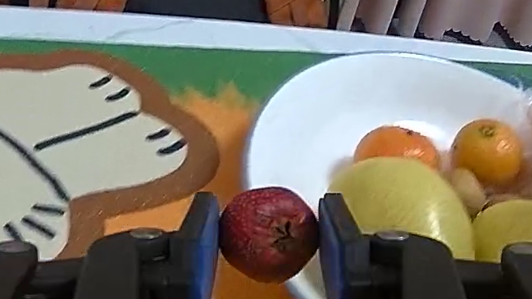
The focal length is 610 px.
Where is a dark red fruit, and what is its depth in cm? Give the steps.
Pixel: (270, 234)
Edge pixels: (269, 187), (269, 283)
Size in the image = 283 − 187 = 96 px
Actual size ≈ 2.2 cm
Depth = focal length × actual size ÷ size in the image = 610 × 2.2 ÷ 96 = 14.0 cm
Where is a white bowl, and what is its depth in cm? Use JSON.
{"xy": [311, 107], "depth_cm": 30.8}
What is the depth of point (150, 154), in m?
0.31
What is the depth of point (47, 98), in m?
0.32
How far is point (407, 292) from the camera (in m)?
0.09
